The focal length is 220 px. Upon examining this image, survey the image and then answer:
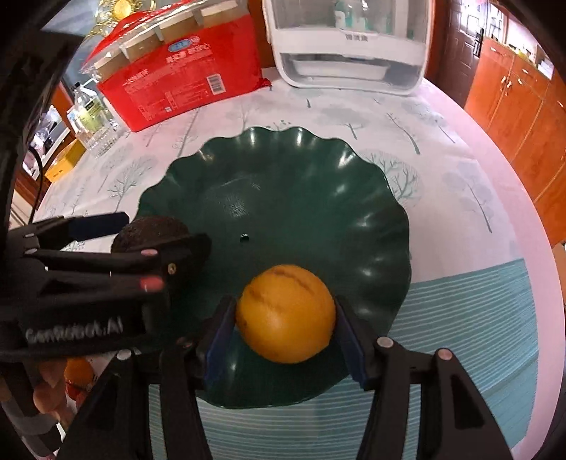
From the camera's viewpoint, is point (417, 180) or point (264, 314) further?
point (417, 180)

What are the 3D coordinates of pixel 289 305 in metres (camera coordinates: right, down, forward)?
(0.003, 0.027, 0.093)

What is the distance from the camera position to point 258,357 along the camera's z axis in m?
0.125

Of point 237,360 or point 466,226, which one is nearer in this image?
point 237,360

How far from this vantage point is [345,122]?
237mm

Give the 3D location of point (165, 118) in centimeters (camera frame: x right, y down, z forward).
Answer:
(-22.4, -23.7, 31.5)

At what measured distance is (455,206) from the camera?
166 mm

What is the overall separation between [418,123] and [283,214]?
0.825 feet

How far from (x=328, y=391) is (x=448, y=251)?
0.149 m

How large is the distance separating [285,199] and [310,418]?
17.1 centimetres

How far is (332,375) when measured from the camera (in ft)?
0.335

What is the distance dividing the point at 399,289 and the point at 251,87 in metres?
0.379

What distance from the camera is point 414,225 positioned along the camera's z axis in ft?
0.538

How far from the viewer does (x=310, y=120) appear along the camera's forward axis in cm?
24.5

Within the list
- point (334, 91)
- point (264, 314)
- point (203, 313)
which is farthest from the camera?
point (334, 91)

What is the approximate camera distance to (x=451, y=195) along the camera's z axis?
172mm

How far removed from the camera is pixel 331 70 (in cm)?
26.5
